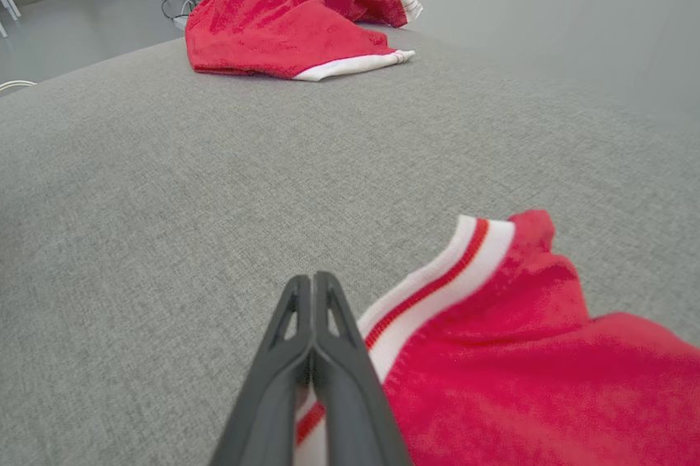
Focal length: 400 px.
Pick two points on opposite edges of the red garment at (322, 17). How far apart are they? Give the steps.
True span ~ 23.3 cm
Endpoints: (189, 17), (415, 17)
Apparent span = 415 - 189 = 226 px
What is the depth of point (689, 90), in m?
0.49
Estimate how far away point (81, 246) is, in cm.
19.2
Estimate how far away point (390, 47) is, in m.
0.35
